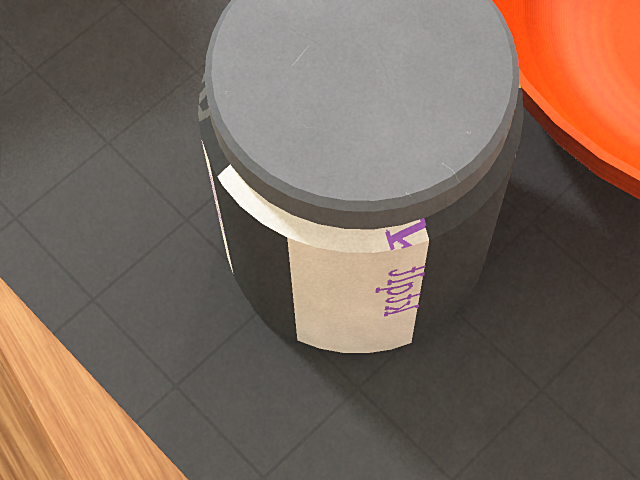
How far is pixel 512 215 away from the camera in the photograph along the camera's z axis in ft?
1.371

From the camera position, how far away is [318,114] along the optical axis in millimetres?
309

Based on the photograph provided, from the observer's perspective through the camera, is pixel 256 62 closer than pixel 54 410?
Yes

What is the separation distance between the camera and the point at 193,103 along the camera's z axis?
0.437m

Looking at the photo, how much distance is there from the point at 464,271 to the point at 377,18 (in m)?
0.085

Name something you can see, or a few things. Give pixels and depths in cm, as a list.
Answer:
- jar [359, 159]: 30.3 cm

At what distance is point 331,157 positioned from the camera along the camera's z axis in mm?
304

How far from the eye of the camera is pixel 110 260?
0.413 meters

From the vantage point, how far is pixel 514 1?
428mm

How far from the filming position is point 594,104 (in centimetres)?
42.6

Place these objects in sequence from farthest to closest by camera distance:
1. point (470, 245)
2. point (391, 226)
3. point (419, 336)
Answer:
point (419, 336) → point (470, 245) → point (391, 226)

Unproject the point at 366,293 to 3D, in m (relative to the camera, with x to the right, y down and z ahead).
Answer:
(0.013, 0.015, 0.343)

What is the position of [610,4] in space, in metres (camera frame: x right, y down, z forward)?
(0.107, -0.087, 0.447)

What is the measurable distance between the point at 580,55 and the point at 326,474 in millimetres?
177

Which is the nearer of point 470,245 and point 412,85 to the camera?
point 412,85

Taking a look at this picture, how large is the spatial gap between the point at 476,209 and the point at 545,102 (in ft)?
0.224

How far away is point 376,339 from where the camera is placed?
0.381m
